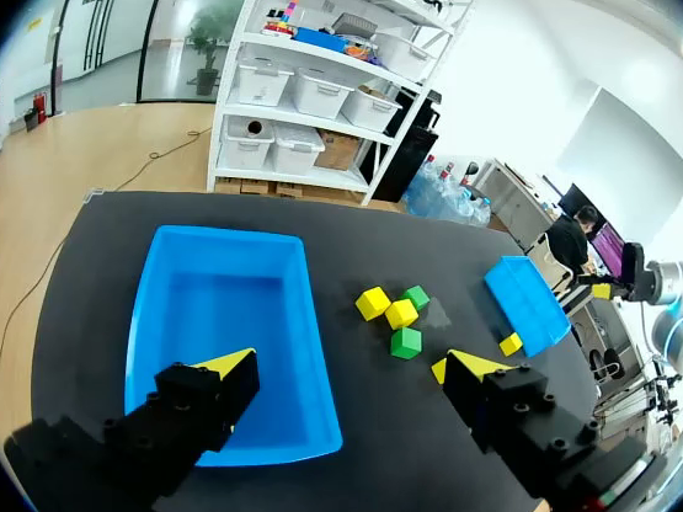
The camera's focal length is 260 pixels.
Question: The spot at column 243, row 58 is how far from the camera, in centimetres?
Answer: 112.0 cm

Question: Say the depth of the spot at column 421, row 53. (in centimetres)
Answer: 107.9 cm

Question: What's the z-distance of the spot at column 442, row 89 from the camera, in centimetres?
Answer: 176.9 cm

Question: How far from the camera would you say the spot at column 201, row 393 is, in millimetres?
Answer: 59 mm

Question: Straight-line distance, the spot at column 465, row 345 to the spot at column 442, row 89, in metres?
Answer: 2.209 m

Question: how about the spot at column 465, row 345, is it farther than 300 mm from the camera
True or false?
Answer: true

